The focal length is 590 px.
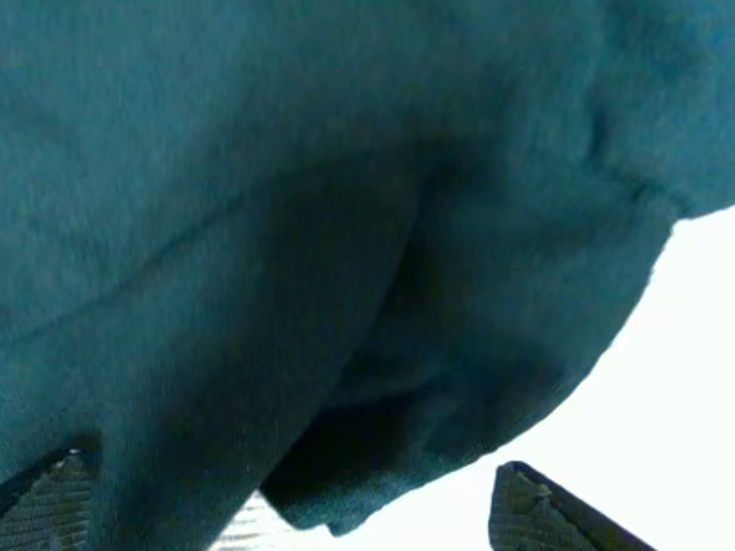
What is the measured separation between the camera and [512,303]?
0.365 ft

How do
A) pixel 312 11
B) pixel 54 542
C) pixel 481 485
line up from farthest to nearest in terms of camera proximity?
pixel 481 485 > pixel 312 11 > pixel 54 542

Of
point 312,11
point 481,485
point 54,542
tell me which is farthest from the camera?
point 481,485

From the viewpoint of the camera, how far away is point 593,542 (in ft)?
0.229

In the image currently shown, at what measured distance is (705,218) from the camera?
11.2 centimetres

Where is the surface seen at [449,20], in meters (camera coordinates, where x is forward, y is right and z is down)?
(0.104, 0.014, -0.044)

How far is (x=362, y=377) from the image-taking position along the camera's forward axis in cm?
11.7

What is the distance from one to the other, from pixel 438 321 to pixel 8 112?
92 mm

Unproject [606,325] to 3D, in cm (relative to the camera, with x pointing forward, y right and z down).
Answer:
(11.3, 4.3, 0.9)

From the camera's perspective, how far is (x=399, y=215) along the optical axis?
11.0cm

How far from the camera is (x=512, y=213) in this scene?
0.360 feet

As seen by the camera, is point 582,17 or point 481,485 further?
point 481,485

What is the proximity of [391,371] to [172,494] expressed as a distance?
0.165 feet

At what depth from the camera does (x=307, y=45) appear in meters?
0.104

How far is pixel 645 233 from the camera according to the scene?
11.0 cm

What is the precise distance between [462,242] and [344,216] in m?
0.022

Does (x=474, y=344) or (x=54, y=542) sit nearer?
(x=54, y=542)

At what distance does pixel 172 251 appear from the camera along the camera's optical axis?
0.359ft

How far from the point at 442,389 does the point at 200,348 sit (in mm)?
48

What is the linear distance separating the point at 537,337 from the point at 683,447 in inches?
1.54

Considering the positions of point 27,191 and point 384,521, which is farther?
point 384,521

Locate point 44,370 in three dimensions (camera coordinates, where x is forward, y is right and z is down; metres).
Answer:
(0.111, -0.065, 0.019)
